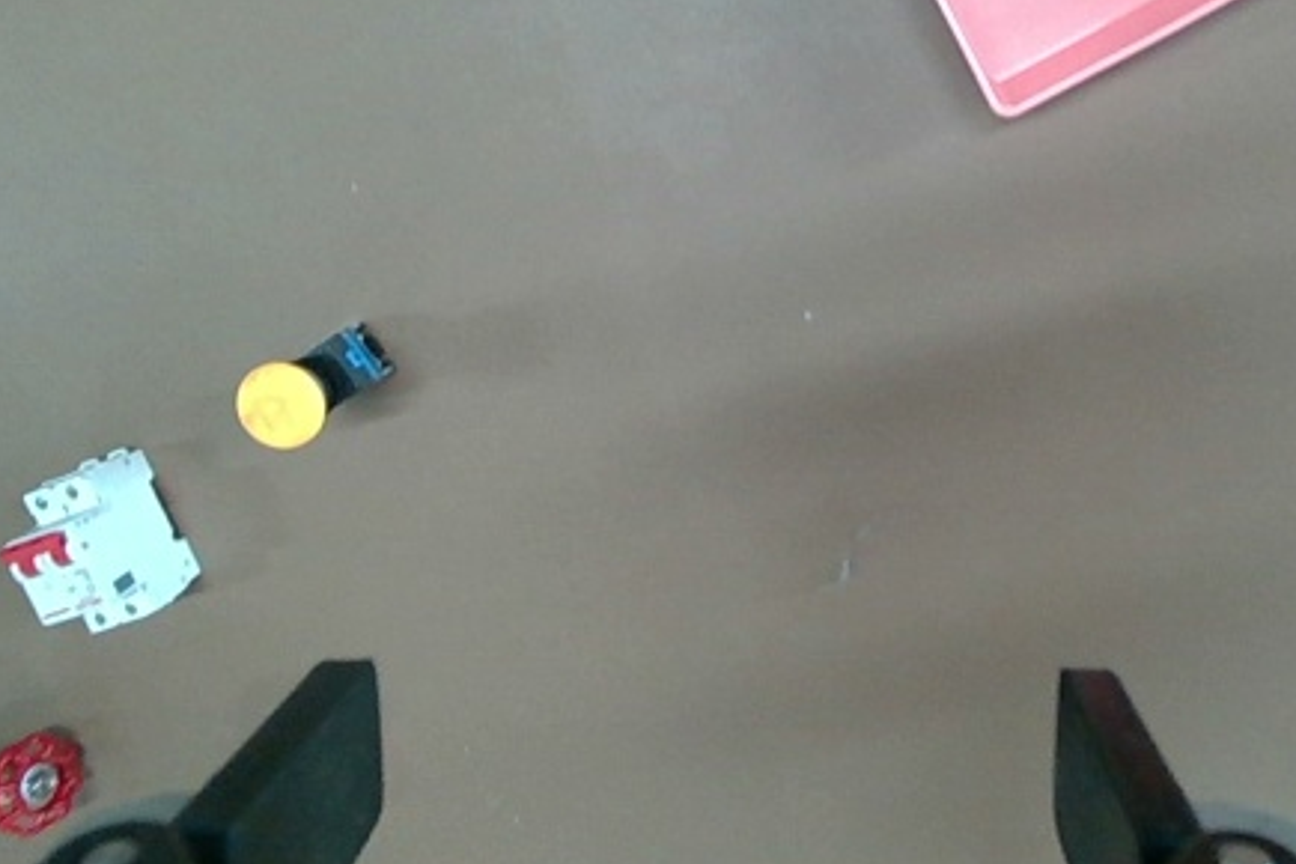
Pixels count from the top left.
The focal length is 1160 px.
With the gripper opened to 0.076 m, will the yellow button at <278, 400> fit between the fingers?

yes

